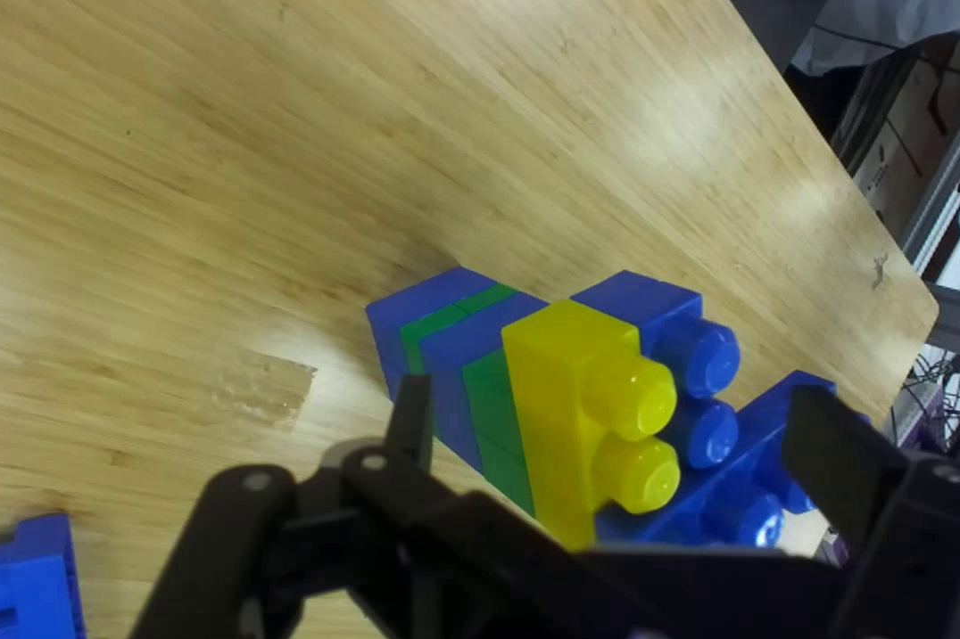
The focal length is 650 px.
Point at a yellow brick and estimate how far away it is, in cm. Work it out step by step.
Location: (592, 393)
Endpoints: (577, 303), (614, 500)
Span in pixels = √((614 - 577)² + (500 - 303)²) = 200 px
True span ≈ 6.9 cm
Depth = focal length · true span / span in pixels = 650 · 6.9 / 200 = 22.4 cm
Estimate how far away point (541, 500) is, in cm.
26.0
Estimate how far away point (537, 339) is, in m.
0.22
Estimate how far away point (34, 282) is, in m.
0.25
